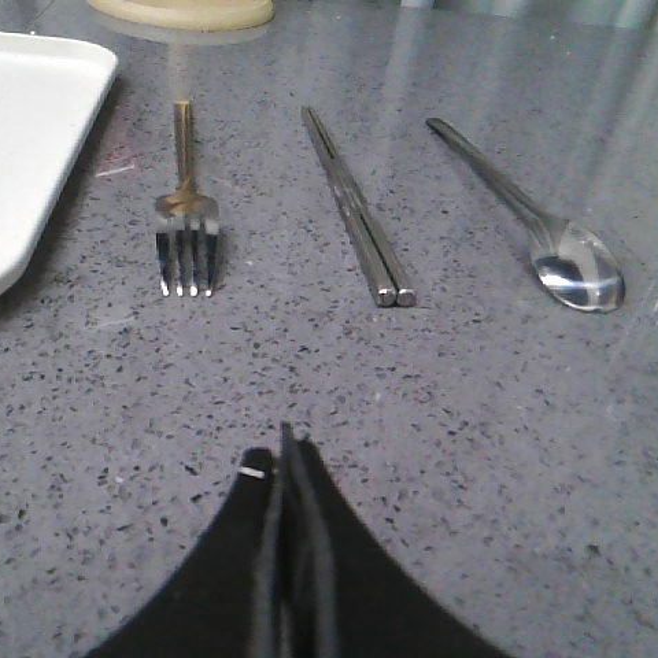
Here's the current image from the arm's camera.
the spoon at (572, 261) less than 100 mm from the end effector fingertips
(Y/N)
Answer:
N
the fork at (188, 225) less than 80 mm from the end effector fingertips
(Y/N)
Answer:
N
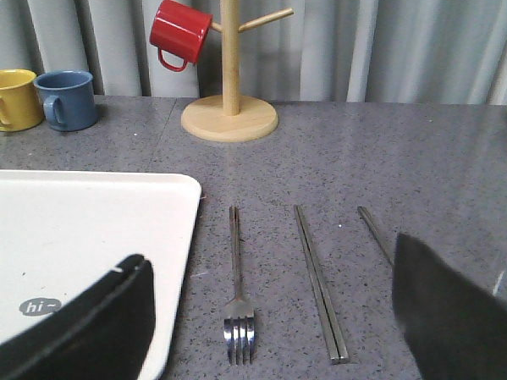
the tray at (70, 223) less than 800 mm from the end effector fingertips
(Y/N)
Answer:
Y
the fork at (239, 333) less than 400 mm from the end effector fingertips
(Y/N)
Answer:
Y
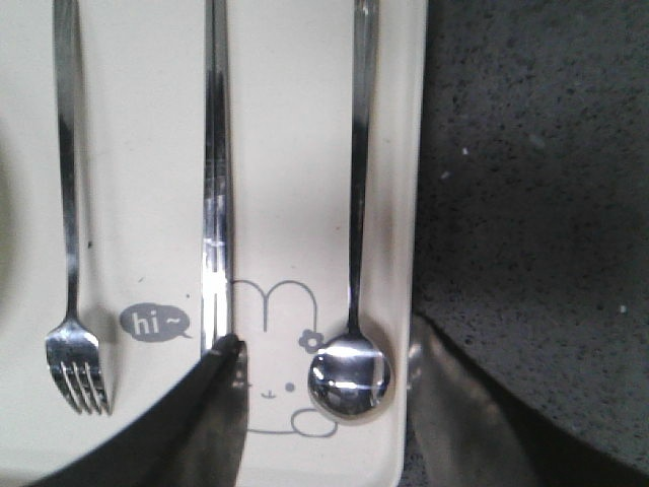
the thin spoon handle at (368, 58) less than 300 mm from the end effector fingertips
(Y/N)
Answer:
Y
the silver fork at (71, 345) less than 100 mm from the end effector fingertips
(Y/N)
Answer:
N
